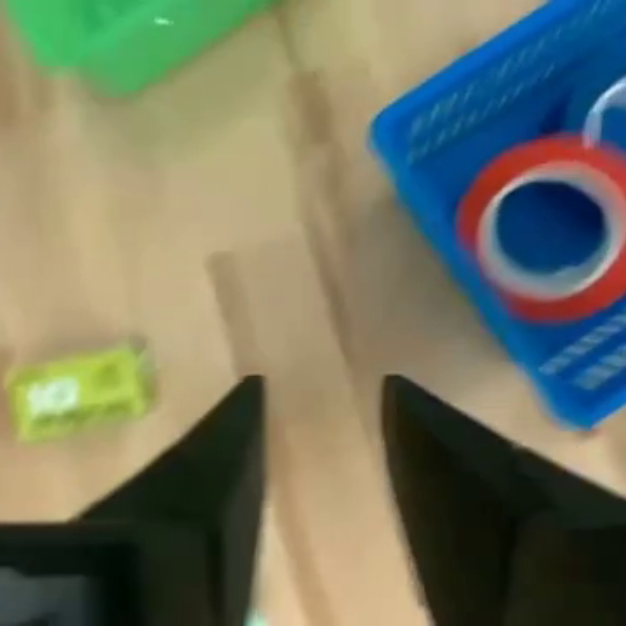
Operator: Guess the length of the yellow-green stapler. [mm]
Robot: 55 mm.
Operator: Now find how far the yellow-green stapler at (82, 392) is from the red tape roll at (559, 221). [mm]
Robot: 195 mm.
Operator: 10 mm wide hole, the yellow-green stapler pass or not
Robot: No.
Operator: Tell me the distance from the viewpoint to the red tape roll. [mm]
Robot: 219 mm.
